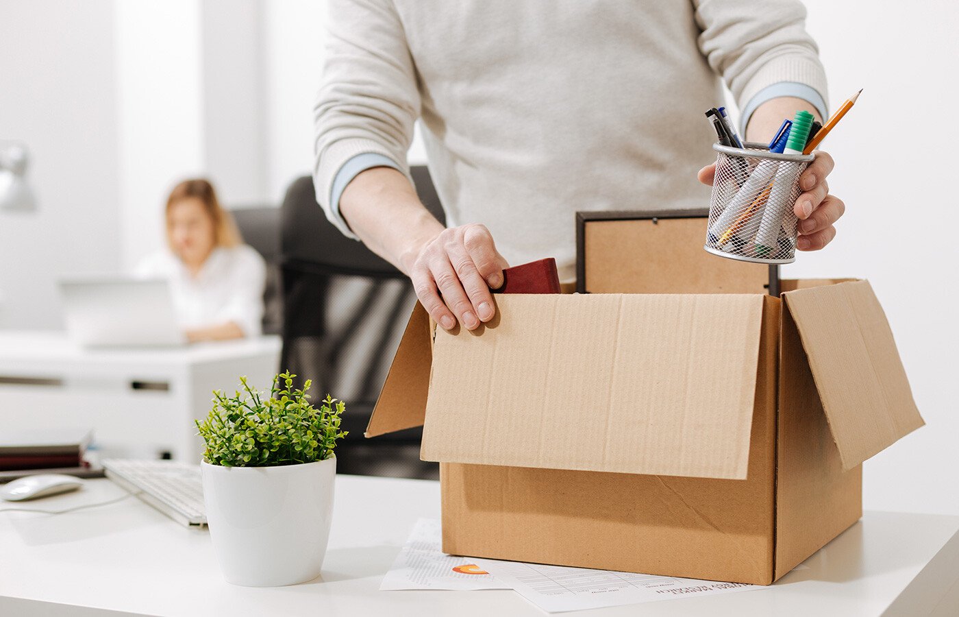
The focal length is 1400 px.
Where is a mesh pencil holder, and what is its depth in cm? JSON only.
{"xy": [755, 204], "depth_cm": 130.3}
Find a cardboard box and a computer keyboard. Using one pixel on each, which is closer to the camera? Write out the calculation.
Cardboard box: pixel (654, 427), depth ~ 128.1 cm
Computer keyboard: pixel (163, 487), depth ~ 172.1 cm
Comparison: 128.1 < 172.1
Closer to the camera: cardboard box
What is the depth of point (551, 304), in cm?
135.2
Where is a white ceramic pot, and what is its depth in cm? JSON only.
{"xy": [270, 520], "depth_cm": 132.8}
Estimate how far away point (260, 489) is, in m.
1.320
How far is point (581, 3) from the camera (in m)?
1.873
